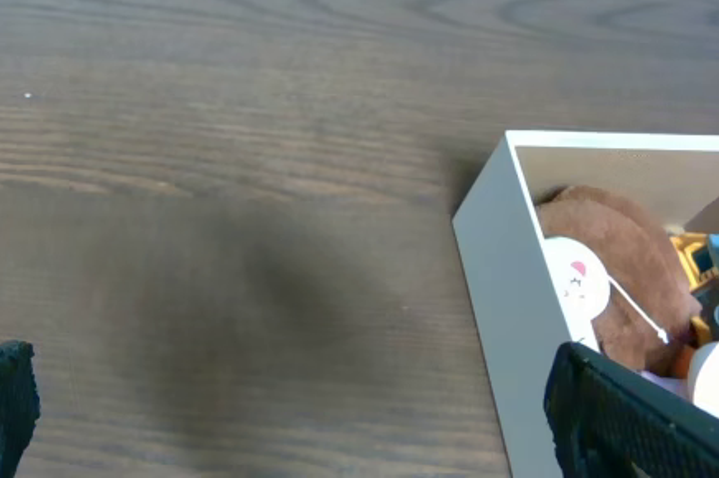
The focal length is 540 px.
Query: What's the depth to the brown plush at [594, 216]? A rough figure will do.
Result: 303 millimetres
Query: Camera view: the brown plush at [594, 216] left or right of the gripper?
Result: right
